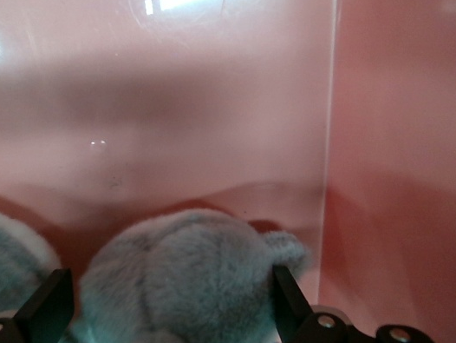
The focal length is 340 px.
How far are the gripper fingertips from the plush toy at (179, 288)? About 34 millimeters from the plush toy at (179, 288).
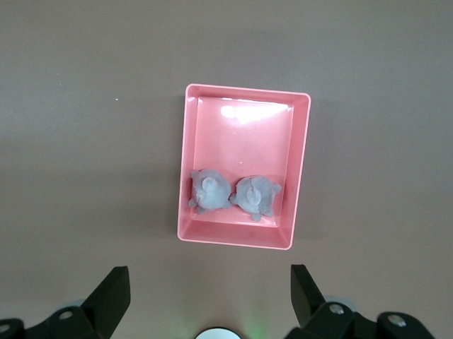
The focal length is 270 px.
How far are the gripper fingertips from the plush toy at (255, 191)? About 423 millimeters from the plush toy at (255, 191).
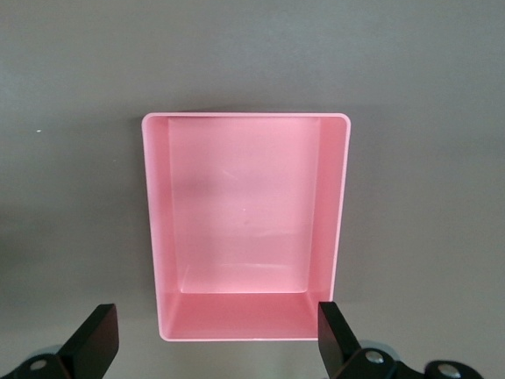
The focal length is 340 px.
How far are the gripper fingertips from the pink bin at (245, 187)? About 358 millimeters from the pink bin at (245, 187).
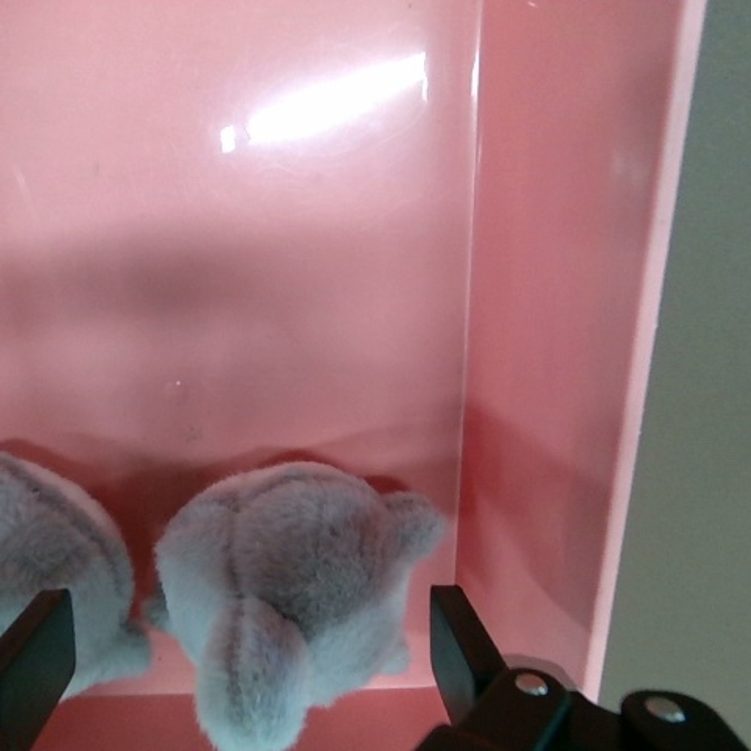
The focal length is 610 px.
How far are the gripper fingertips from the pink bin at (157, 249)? About 122 millimeters from the pink bin at (157, 249).
